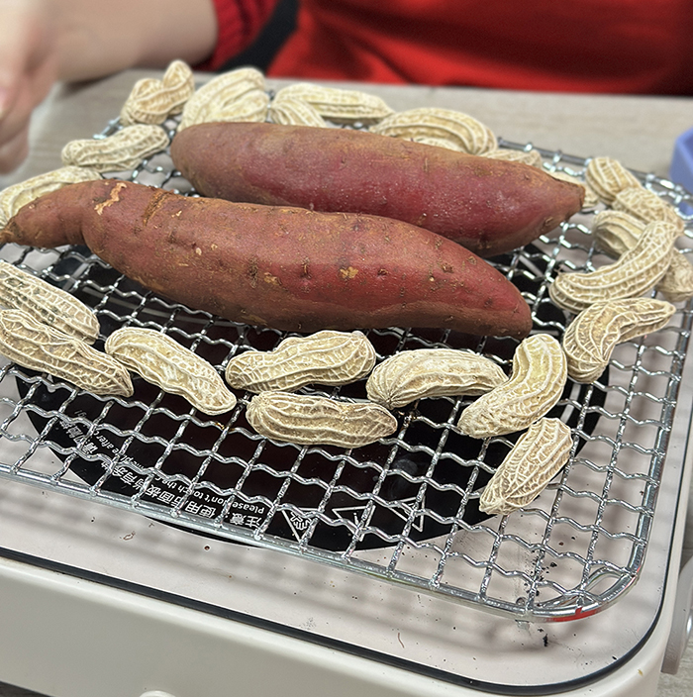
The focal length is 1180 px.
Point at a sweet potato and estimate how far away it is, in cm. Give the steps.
Pixel: (376, 179)
Endpoints: (171, 147), (575, 212)
Size in the image = √((575 - 171)² + (212 - 147)²) = 409 px
Actual size ≈ 14.1 cm
Distance = focal length × actual size / size in the image = 1180 × 14.1 / 409 = 40.7 cm
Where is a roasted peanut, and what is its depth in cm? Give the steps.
Pixel: (319, 420)
Endpoints: (246, 414), (396, 428)
Size in the image = √((396 - 246)² + (428 - 414)²) = 151 px
Actual size ≈ 4.5 cm
Distance = focal length × actual size / size in the image = 1180 × 4.5 / 151 = 35.2 cm
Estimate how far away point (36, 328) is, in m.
0.37
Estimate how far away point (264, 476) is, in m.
0.35
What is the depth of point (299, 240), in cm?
38.4
